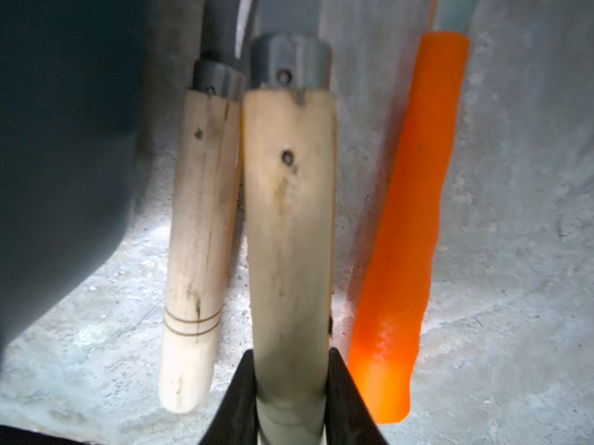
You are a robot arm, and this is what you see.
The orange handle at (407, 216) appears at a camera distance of 9.0 cm.
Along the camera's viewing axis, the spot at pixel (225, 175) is 8.2 cm out.
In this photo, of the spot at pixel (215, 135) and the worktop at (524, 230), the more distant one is the worktop at (524, 230).
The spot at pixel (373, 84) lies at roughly 8.8 cm from the camera.
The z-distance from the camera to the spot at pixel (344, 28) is 8.3 cm.
